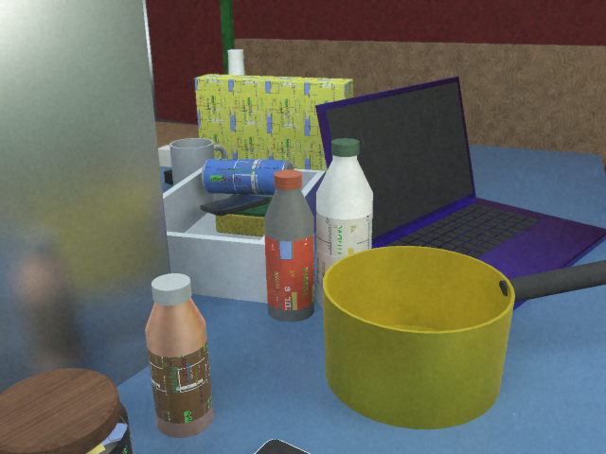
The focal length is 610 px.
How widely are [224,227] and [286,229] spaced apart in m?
0.290

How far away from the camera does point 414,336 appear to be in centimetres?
47.4

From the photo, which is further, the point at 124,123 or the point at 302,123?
the point at 302,123

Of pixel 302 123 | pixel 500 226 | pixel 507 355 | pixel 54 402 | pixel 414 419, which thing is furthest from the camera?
pixel 302 123

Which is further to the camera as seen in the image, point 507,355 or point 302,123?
point 302,123

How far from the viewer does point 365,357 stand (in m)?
0.501

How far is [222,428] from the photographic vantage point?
512mm

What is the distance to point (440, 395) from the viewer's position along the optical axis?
495 mm

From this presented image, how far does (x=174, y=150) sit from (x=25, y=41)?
0.597m

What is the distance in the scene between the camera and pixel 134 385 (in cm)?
57.0

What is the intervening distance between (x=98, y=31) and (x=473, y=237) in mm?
580

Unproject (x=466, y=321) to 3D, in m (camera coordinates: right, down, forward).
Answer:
(0.167, 0.096, 0.620)

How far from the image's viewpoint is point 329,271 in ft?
1.889

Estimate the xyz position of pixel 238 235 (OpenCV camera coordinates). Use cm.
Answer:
(-9.6, 1.3, 89.9)

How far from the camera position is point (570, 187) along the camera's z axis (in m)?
1.098

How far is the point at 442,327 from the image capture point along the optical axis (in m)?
0.643

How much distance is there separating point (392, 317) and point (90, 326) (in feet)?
1.011

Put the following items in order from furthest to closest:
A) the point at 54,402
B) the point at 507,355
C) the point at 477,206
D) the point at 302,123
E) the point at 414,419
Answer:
the point at 302,123, the point at 477,206, the point at 507,355, the point at 414,419, the point at 54,402

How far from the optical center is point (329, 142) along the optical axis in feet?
2.556

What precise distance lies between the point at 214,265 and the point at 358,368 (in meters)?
0.264

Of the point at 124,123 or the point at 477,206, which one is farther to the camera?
the point at 477,206

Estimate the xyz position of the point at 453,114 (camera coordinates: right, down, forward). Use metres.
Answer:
(0.240, -0.180, 0.972)

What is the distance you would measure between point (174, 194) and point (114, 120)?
370 millimetres
